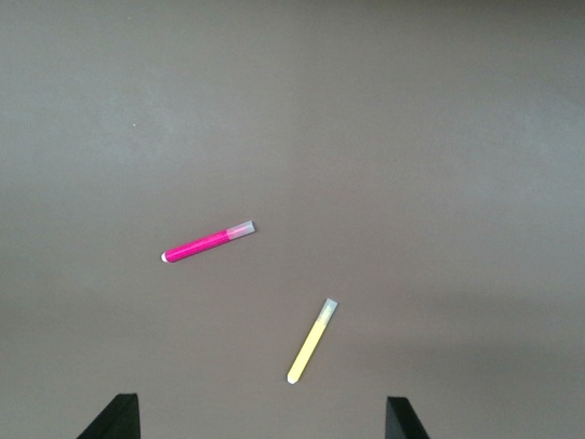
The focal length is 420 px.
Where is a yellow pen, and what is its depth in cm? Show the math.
Position in the image: (311, 342)
Endpoints: (290, 383), (332, 300)
Apparent span = √((332 - 290)² + (383 - 300)²) = 93 px
Physical span ≈ 13.4 cm
Distance = focal length × physical span / apparent span = 420 × 13.4 / 93 = 60.5 cm
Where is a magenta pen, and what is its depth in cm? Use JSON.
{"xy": [210, 242], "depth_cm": 56.8}
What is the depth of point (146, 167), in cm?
56.0
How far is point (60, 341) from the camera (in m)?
0.605
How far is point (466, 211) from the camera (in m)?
0.548
